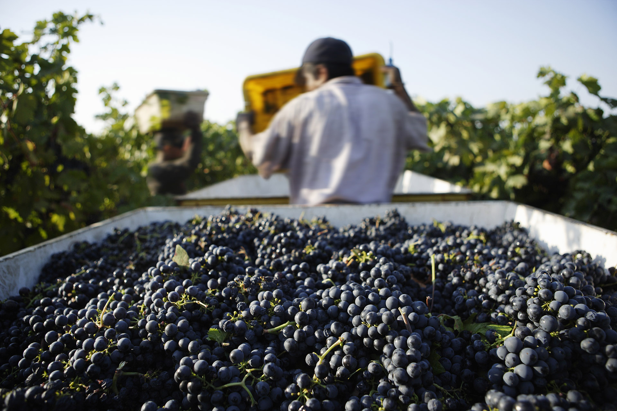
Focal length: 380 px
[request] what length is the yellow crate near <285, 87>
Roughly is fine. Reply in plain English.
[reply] Roughly 60 centimeters at its longest.
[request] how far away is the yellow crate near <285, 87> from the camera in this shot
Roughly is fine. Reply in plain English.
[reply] The depth is 161 centimeters.
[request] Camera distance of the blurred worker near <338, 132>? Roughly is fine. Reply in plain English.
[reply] Looks like 143 centimeters.
